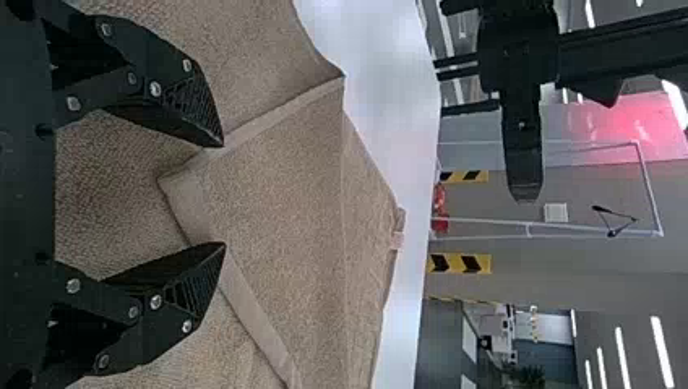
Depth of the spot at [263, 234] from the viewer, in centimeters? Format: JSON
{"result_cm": 25}
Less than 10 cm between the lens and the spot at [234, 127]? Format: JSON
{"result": false}
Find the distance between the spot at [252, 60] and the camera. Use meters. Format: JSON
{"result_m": 0.24}
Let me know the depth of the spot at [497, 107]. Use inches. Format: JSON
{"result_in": 83}
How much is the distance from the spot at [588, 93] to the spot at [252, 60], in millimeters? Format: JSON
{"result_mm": 2156}
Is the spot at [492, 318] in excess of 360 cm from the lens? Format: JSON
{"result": true}
